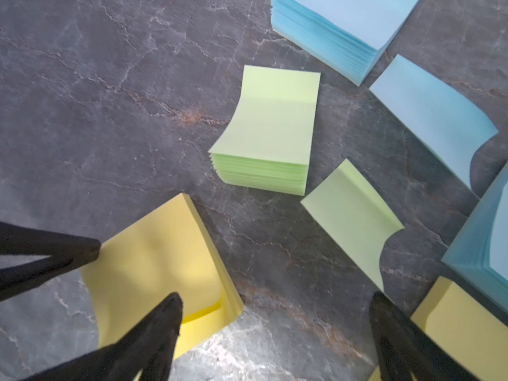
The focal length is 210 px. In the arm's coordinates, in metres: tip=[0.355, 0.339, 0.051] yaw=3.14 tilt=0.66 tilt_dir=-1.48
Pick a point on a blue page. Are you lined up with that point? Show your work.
Blue page: at (448, 123)
Spot straight below the gripper: (278, 285)
Gap right in the picture ≈ 0.107 m
Gap up in the picture ≈ 0.093 m
Picture right, in the arm's axes = (cos(yaw), sin(yaw)) = (cos(3.14), sin(3.14)) = (-1.000, 0.002)
Picture up, in the arm's axes = (-sin(yaw), cos(yaw)) = (-0.002, -1.000)
Move = gap right × picture right + gap up × picture up = 0.107 × (-1.000, 0.002) + 0.093 × (-0.002, -1.000) = (-0.107, -0.093) m
New position = tip + move = (0.355, 0.339) + (-0.107, -0.093) = (0.248, 0.246) m
Distance to move = √((-0.107)² + (-0.093)²) = 0.142 m
Lined up (within 0.02 m)? 0.142 ≥ 0.02, so no
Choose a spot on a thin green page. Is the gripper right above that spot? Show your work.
Thin green page: at (344, 204)
Spot straight below the gripper: (278, 285)
Gap right in the picture ≈ 0.042 m
Gap up in the picture ≈ 0.047 m
Picture right, in the arm's axes = (cos(yaw), sin(yaw)) = (cos(3.14), sin(3.14)) = (-1.000, 0.002)
Picture up, in the arm's axes = (-sin(yaw), cos(yaw)) = (-0.002, -1.000)
Move = gap right × picture right + gap up × picture up = 0.042 × (-1.000, 0.002) + 0.047 × (-0.002, -1.000) = (-0.042, -0.047) m
New position = tip + move = (0.355, 0.339) + (-0.042, -0.047) = (0.313, 0.292) m
Distance to move = √((-0.042)² + (-0.047)²) = 0.063 m
Lined up (within 0.02 m)? 0.063 ≥ 0.02, so no
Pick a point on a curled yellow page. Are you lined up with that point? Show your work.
Curled yellow page: at (179, 269)
Spot straight below the gripper: (278, 285)
Gap right in the picture ≈ -0.059 m
Gap up in the picture ≈ 0.010 m
Picture right, in the arm's axes = (cos(yaw), sin(yaw)) = (cos(3.14), sin(3.14)) = (-1.000, 0.002)
Picture up, in the arm's axes = (-sin(yaw), cos(yaw)) = (-0.002, -1.000)
Move = gap right × picture right + gap up × picture up = -0.059 × (-1.000, 0.002) + 0.010 × (-0.002, -1.000) = (0.059, -0.010) m
New position = tip + move = (0.355, 0.339) + (0.059, -0.010) = (0.414, 0.329) m
Distance to move = √(0.059² + (-0.010)²) = 0.060 m
Lined up (within 0.02 m)? 0.060 ≥ 0.02, so no
